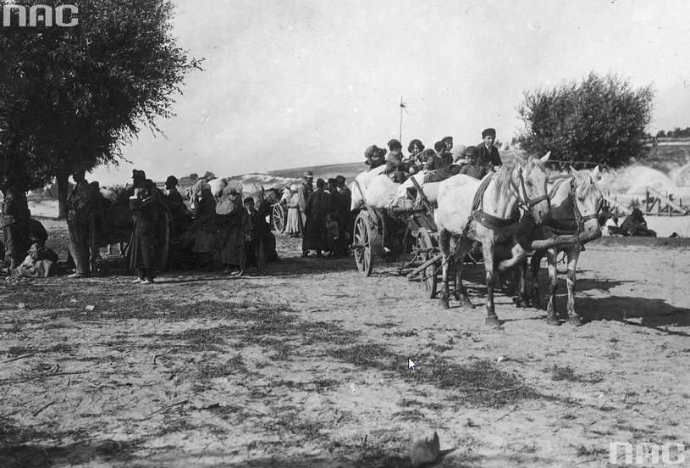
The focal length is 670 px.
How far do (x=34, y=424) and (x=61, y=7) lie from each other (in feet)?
44.0

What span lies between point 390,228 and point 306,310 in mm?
2797

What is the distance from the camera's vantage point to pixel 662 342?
23.6 ft

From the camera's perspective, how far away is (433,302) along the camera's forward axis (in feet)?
32.4

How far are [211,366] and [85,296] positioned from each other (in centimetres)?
497

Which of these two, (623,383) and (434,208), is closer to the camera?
(623,383)

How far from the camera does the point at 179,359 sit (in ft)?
21.1

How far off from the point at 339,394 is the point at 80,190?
8.39m

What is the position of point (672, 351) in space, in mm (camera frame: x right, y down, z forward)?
(3326, 1190, 6816)

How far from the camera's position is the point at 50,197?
49.7m

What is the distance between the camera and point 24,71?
17.0 m

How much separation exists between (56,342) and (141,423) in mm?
3028

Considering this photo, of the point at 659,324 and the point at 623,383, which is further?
the point at 659,324

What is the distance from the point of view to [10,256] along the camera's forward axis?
12.7 meters

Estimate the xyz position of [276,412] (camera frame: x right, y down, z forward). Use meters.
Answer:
(-0.50, 1.31, 4.93)

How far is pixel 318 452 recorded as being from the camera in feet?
13.8

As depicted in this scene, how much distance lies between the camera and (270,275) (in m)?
13.0

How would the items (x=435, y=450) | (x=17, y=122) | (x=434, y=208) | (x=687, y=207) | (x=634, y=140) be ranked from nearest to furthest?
(x=435, y=450)
(x=434, y=208)
(x=17, y=122)
(x=687, y=207)
(x=634, y=140)

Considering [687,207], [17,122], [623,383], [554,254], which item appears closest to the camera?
[623,383]

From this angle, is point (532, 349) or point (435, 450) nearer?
point (435, 450)

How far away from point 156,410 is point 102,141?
1786 centimetres

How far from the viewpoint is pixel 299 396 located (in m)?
5.33

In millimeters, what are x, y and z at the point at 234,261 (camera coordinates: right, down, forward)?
(-2090, 522, 12750)
